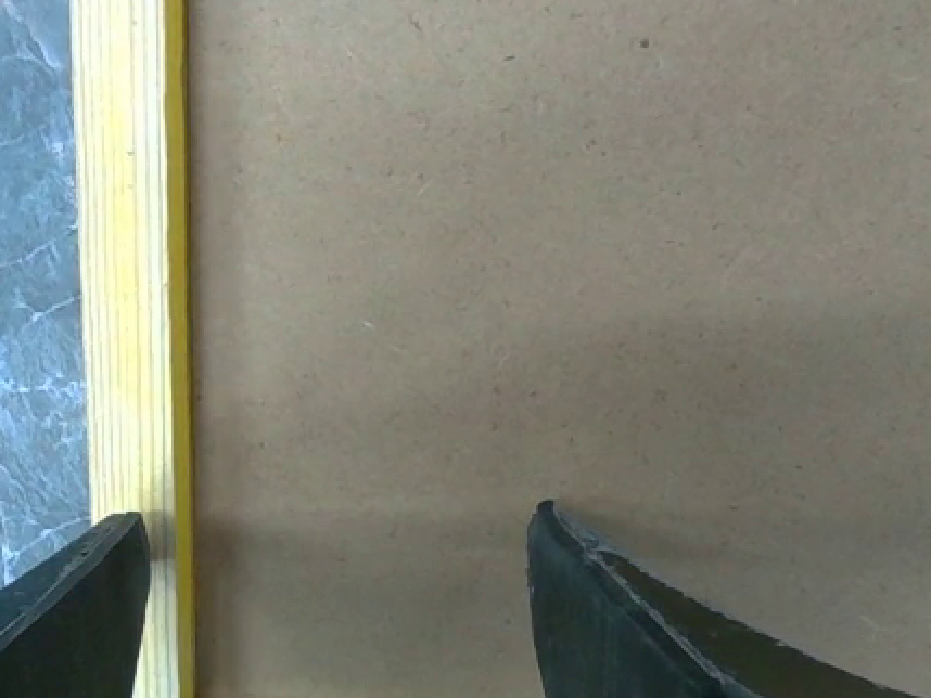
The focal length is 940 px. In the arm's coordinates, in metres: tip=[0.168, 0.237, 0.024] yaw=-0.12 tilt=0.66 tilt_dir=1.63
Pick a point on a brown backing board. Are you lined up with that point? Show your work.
Brown backing board: pixel (732, 211)
Where the gripper would land if it went straight down: (345, 510)
Gap right in the image ≈ 0.058 m
Gap up in the image ≈ 0.050 m
Image right, in the arm's axes = (cos(yaw), sin(yaw)) = (cos(-0.12), sin(-0.12)) = (0.993, -0.120)
Image up, in the arm's axes = (-sin(yaw), cos(yaw)) = (0.120, 0.993)
Move = gap right × image right + gap up × image up = 0.058 × (0.993, -0.120) + 0.050 × (0.120, 0.993) = (0.064, 0.043) m
Target = tip + move = (0.168, 0.237) + (0.064, 0.043) = (0.232, 0.280) m
Distance to move = √(0.064² + 0.043²) = 0.077 m
Lined up (within 0.02 m)? 0.077 ≥ 0.02, so no
